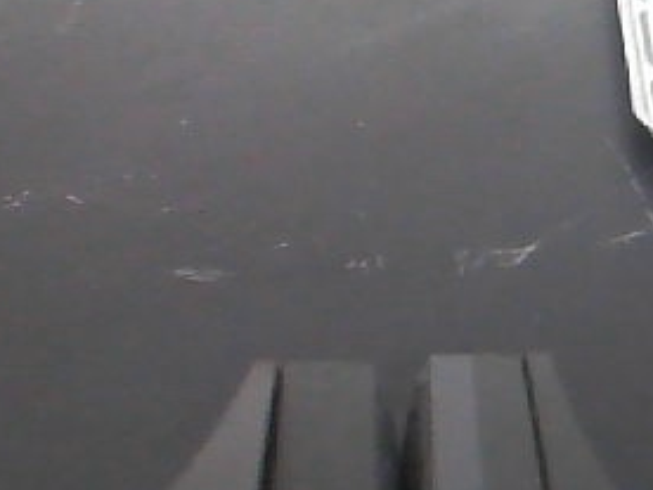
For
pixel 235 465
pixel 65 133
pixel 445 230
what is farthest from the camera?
pixel 65 133

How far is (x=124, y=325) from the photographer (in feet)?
1.11

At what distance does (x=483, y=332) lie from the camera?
0.31 meters

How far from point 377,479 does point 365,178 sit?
27.2 cm

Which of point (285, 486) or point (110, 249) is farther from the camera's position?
point (110, 249)

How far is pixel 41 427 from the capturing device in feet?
1.04

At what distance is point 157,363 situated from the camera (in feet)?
1.07

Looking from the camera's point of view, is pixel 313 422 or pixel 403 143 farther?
pixel 403 143

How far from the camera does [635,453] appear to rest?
0.897 feet

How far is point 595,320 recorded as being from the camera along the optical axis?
30.5cm

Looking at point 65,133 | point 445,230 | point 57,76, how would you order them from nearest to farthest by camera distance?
point 445,230 → point 65,133 → point 57,76

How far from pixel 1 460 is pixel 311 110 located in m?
0.16

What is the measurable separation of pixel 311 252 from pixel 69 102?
0.445 feet

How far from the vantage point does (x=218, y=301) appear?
0.34 meters

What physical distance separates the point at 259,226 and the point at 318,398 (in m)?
0.25

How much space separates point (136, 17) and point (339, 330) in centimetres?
20.8

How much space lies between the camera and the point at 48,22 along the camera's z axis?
1.590 ft

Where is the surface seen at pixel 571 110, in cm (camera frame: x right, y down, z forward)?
(8.0, -4.4, 37.6)

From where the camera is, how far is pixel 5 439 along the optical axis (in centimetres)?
31.5

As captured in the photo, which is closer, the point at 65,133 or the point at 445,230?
the point at 445,230

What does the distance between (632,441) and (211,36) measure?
0.25m

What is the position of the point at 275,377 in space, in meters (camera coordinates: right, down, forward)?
(-0.005, 0.012, 0.113)

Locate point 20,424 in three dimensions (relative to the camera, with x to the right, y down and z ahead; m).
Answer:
(-0.079, 0.046, 0.318)
